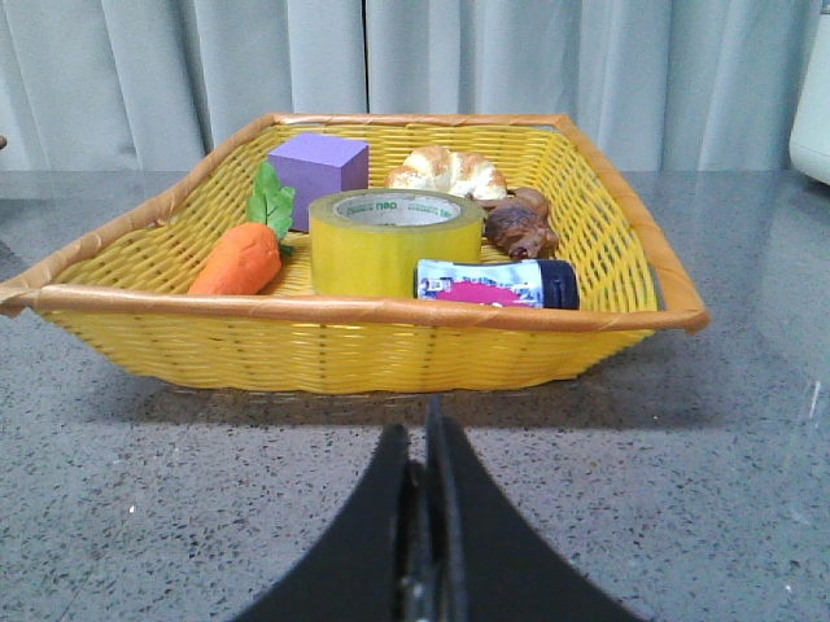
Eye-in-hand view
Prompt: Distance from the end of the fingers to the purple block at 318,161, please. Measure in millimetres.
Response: Something like 384 millimetres.

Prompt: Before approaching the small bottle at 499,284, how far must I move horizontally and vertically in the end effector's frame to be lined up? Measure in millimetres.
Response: The alignment correction needed for the small bottle at 499,284 in the gripper's own frame is 38 millimetres to the right and 31 millimetres down.

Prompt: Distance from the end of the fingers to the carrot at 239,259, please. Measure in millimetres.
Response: Something like 288 millimetres.

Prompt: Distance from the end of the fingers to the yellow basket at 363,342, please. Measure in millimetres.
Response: Something like 151 millimetres.

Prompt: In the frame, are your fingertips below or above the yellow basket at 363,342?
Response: The fingertips appear below the yellow basket at 363,342 in the frame.

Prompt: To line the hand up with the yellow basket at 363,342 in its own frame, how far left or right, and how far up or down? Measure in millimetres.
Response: The gripper should go 24 millimetres to the left and 40 millimetres down.

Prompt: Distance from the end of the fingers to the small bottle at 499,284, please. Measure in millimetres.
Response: Something like 196 millimetres.

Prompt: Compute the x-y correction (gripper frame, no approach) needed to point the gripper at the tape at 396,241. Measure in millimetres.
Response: The in-plane displacement from the gripper axis to the tape at 396,241 amounts to 13 millimetres to the left and 26 millimetres down.

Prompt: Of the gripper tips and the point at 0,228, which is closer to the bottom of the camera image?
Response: The gripper tips are closer to the bottom edge than the point at 0,228.

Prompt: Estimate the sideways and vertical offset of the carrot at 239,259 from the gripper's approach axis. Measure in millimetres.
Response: The sideways and vertical offset from the gripper's axis to the carrot at 239,259 is 107 millimetres to the left and 42 millimetres down.

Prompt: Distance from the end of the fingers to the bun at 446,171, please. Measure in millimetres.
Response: Something like 406 millimetres.

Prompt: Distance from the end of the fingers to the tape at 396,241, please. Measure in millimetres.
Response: Something like 248 millimetres.

